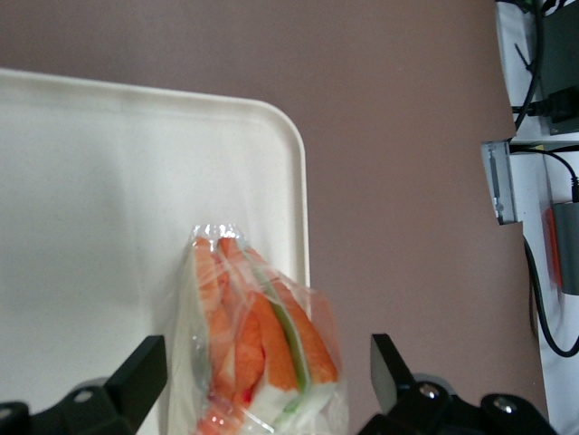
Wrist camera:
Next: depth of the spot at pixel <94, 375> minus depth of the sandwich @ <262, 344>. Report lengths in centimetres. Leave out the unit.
5.3
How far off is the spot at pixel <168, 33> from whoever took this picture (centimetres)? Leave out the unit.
21.5
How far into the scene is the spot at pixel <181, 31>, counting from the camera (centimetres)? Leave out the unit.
21.8
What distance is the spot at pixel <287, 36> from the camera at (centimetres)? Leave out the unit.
24.8
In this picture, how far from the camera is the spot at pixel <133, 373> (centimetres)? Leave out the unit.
11.3
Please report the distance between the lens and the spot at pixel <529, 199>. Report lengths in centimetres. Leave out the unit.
35.8
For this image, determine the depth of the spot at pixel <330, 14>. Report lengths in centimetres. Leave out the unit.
26.5
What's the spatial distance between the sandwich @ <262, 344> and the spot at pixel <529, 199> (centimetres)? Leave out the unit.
34.7
